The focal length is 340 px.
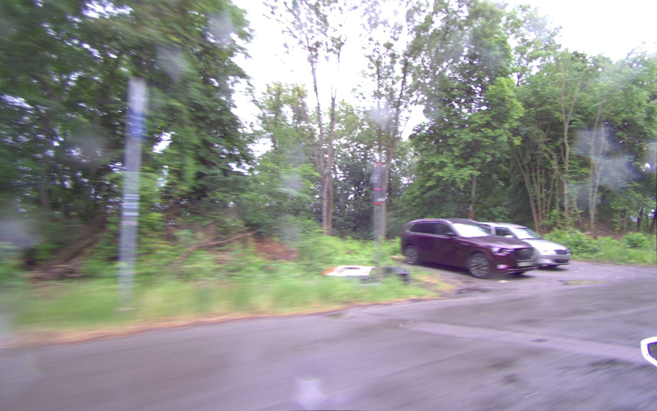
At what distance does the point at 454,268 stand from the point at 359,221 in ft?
78.8

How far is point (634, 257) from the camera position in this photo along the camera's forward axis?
1455cm

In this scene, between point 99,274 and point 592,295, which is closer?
point 592,295

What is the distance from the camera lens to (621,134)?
25857 mm

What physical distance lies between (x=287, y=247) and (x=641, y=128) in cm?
2574

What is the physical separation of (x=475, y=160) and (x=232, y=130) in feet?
53.1

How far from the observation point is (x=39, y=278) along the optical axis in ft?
25.8

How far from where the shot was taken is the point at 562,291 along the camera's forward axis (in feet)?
25.8

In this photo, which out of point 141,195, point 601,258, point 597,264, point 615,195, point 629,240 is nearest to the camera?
point 141,195

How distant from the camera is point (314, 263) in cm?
915

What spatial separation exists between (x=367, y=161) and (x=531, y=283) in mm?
26982

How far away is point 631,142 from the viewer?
85.3 ft

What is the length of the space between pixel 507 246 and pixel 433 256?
2.51m

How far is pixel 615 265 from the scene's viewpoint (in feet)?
41.4

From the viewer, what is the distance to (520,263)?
382 inches

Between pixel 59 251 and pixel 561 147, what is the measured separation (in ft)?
101

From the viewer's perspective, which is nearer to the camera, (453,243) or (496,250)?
(496,250)

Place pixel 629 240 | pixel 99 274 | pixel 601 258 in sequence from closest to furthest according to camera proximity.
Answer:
pixel 99 274, pixel 601 258, pixel 629 240

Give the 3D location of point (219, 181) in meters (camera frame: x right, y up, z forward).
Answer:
(-5.67, 1.32, 17.15)

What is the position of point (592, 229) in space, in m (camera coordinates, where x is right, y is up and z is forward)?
(16.24, -1.27, 20.96)

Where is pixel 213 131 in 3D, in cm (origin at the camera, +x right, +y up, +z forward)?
(-568, 357, 1626)

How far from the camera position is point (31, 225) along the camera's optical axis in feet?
34.0
